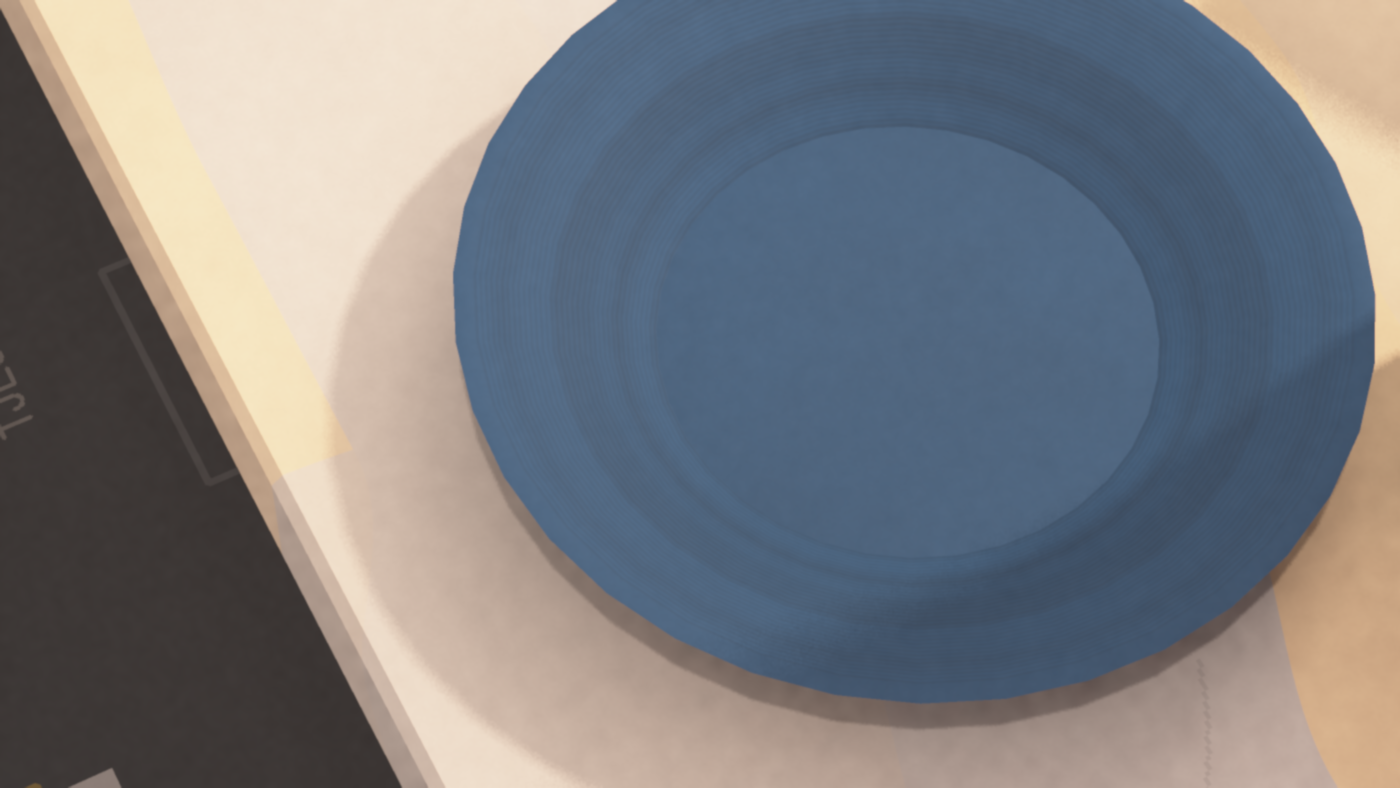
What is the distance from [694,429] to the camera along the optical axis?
539 mm

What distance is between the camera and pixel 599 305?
0.54 m

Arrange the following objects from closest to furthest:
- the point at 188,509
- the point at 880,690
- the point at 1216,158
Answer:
the point at 880,690, the point at 1216,158, the point at 188,509

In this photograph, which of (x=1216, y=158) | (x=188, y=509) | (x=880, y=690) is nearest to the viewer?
(x=880, y=690)

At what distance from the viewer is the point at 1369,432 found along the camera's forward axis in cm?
54.5

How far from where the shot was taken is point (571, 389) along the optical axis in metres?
0.53

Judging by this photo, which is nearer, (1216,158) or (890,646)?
(890,646)

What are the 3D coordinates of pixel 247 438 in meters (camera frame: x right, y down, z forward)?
(-0.071, 0.007, 0.544)

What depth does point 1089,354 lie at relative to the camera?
1.793ft

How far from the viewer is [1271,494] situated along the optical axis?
1.706ft

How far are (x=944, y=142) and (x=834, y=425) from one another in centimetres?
5.7

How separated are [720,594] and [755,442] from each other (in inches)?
1.34

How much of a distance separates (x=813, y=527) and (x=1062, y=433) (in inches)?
1.67

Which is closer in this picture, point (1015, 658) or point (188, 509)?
point (1015, 658)

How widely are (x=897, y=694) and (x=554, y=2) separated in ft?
0.48

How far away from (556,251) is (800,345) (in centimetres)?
4.1

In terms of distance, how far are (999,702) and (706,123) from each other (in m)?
0.11

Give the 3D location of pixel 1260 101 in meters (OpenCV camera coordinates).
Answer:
(0.089, -0.047, 0.554)

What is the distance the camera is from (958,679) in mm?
502

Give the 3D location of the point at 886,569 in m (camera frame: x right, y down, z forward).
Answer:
(0.028, 0.027, 0.525)

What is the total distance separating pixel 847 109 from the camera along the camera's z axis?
0.57m

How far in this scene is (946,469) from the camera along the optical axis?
53.6 centimetres
